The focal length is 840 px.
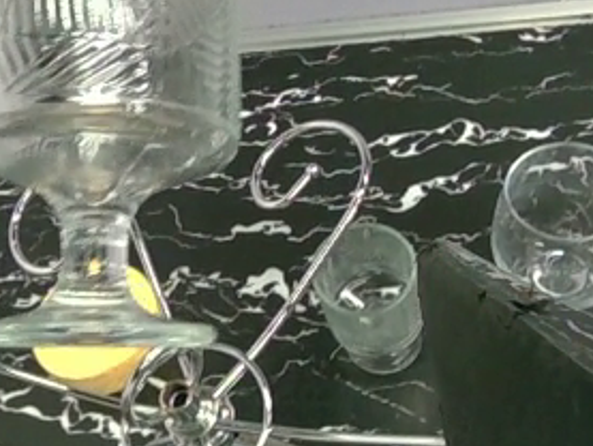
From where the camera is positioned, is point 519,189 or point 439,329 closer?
point 439,329

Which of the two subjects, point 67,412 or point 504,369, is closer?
point 504,369

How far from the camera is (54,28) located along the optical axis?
0.545 feet

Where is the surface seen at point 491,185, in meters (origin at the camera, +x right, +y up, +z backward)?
(0.156, 0.032, -0.705)

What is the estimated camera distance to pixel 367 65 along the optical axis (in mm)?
800

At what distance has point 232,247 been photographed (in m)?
0.724

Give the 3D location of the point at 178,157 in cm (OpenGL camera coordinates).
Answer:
(-2.6, 1.4, -18.2)

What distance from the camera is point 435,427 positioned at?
61.3cm

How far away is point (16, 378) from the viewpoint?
698mm

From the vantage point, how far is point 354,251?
1.907ft

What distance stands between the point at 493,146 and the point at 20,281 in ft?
1.424

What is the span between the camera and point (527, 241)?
47.4 centimetres

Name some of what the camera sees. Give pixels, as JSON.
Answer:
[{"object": "wine glass rack", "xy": [200, 414]}]

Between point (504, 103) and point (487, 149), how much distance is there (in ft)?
0.162

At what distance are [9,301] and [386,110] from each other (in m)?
0.383

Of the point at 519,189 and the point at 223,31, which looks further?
the point at 519,189

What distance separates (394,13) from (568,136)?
0.252 metres

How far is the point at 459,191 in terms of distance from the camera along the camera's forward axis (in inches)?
27.85
